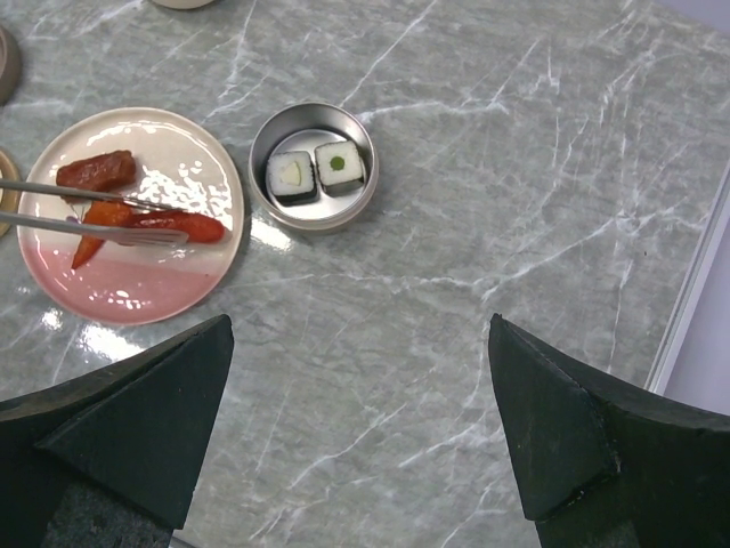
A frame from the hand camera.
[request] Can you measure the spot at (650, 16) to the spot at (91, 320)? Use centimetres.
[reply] About 65.7 centimetres.
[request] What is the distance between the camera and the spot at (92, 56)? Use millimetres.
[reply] 450 millimetres or so.
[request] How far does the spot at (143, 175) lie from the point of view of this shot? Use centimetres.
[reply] It's 43.0 centimetres away.
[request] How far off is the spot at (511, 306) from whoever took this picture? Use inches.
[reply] Around 17.4 inches.
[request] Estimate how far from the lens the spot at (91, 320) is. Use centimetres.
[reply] The camera is 40.5 centimetres from the spot at (91, 320).
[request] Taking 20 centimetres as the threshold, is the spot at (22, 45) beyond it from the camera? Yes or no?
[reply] Yes.
